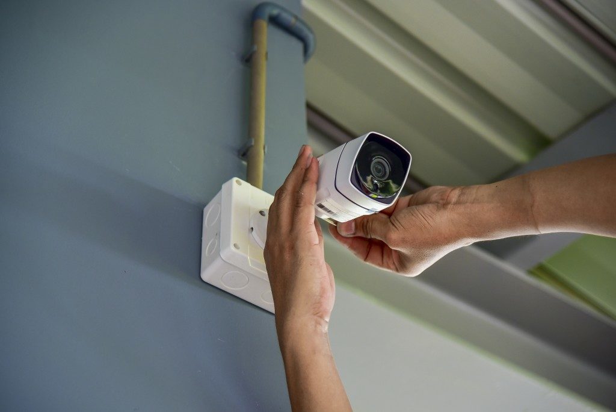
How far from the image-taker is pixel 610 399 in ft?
6.07

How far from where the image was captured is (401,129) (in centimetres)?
206

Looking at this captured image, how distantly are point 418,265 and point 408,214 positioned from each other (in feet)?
0.33

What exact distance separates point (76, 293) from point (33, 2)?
56cm

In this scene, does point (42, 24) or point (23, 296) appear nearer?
point (23, 296)

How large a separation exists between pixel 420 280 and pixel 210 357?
1096 mm

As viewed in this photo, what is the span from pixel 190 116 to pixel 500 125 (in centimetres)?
128

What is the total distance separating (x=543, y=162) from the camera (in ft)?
6.61

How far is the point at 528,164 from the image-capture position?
2.07 m

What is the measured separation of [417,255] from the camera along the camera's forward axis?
3.38 feet

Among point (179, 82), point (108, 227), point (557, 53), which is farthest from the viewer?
point (557, 53)

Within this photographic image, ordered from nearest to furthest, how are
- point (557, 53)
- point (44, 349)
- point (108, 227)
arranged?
point (44, 349) < point (108, 227) < point (557, 53)

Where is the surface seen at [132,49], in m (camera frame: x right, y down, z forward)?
(-0.33, -0.29, 1.12)

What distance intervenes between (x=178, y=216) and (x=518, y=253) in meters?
1.51

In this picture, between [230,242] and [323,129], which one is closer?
[230,242]

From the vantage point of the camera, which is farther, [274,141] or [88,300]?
[274,141]

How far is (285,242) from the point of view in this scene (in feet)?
2.79

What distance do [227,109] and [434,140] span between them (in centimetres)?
107

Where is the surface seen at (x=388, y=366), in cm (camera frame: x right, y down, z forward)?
(17, 33, 124)

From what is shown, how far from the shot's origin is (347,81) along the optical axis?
1930 mm

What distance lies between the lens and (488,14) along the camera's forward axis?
173 cm

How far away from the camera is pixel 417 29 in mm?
1812

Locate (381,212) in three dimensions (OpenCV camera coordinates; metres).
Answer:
(0.13, 0.01, 1.07)
